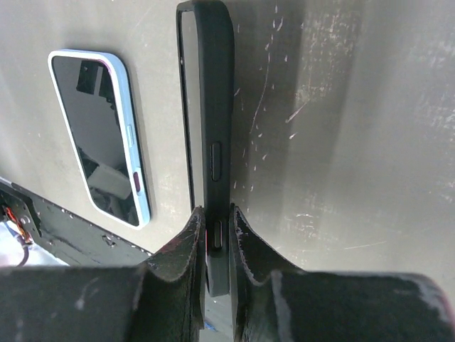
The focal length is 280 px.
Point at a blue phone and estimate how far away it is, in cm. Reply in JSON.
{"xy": [89, 78], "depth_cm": 19.8}
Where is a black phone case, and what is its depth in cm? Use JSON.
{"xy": [214, 24], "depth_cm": 10.9}
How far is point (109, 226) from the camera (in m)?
0.31
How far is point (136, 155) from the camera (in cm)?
21.9
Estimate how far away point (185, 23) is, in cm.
15.3
